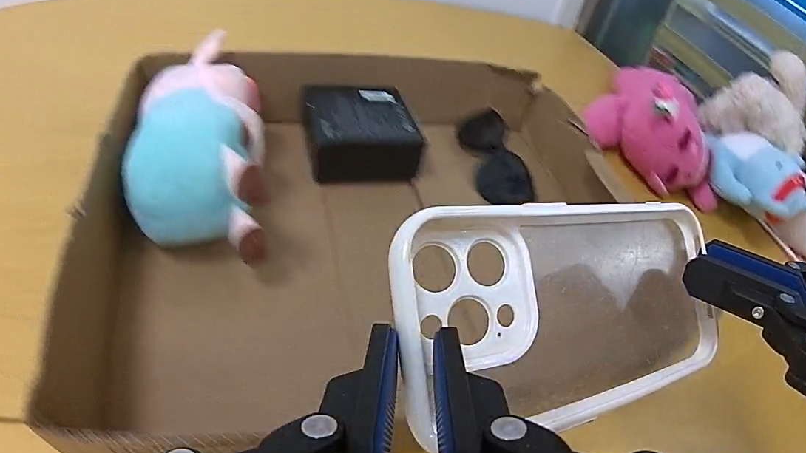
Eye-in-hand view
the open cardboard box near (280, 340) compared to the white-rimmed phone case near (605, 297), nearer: The white-rimmed phone case.
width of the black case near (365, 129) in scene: 10 cm.
